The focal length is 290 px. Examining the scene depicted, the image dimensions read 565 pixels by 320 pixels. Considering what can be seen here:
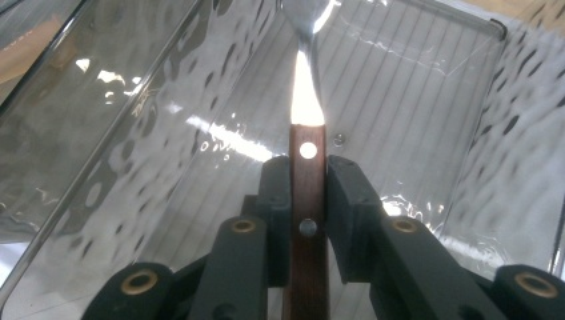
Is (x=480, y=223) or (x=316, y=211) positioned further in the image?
(x=480, y=223)

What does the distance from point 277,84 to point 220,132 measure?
0.159 ft

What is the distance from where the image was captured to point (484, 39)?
0.651ft

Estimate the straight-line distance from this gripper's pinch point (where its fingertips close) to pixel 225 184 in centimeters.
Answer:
7.4

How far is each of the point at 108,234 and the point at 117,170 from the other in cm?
3.3

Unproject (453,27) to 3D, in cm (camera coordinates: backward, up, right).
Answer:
(-20.0, 9.3, 12.0)

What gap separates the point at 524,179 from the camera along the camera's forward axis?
0.12 metres

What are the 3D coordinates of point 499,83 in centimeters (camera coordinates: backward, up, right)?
(-18.0, 4.8, 13.6)

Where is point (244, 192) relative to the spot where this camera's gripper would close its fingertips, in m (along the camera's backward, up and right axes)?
(-0.059, -0.013, -0.031)

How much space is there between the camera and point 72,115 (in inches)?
5.09

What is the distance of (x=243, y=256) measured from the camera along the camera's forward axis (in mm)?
56

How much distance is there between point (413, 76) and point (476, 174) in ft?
0.24

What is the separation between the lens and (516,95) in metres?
0.16

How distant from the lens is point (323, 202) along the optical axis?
8.9 centimetres

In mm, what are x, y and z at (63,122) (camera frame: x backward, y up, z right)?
(-127, 17, -96)

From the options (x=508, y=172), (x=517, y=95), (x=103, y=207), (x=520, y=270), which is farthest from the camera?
(x=517, y=95)

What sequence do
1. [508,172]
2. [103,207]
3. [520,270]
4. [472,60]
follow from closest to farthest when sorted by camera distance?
[520,270], [103,207], [508,172], [472,60]

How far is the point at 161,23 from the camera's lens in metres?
0.16

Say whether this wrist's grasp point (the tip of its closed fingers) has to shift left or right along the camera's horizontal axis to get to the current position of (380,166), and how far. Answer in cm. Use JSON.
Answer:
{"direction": "right", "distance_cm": 5.1}

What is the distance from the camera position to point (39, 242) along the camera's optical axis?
0.302 feet

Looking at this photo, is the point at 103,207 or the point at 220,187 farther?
the point at 220,187

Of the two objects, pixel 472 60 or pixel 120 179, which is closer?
pixel 120 179

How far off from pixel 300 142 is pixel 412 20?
0.555ft

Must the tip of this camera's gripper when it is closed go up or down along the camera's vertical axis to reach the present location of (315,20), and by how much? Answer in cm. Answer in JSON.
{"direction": "up", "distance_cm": 4.9}

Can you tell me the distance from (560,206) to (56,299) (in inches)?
7.34

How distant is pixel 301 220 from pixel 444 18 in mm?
196

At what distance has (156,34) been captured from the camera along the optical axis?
157 millimetres
